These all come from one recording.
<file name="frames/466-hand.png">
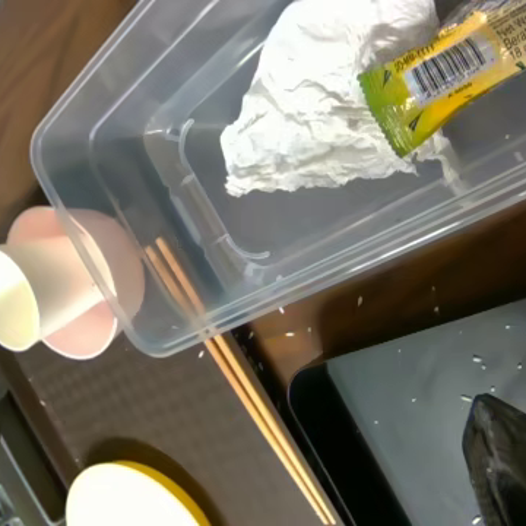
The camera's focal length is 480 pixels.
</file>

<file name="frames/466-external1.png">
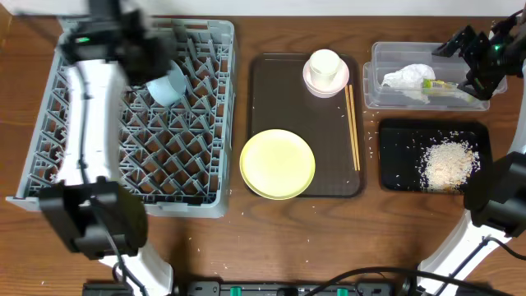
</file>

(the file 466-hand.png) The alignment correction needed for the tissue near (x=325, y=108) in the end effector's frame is 1.9 inches to the right and 1.6 inches up.
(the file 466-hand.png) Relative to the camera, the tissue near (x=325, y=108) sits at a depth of 9.4 inches.
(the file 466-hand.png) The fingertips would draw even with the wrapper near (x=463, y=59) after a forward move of 5.2 inches.
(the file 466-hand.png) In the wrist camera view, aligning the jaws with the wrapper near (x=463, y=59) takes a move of 3.7 inches to the right and 2.6 inches up.
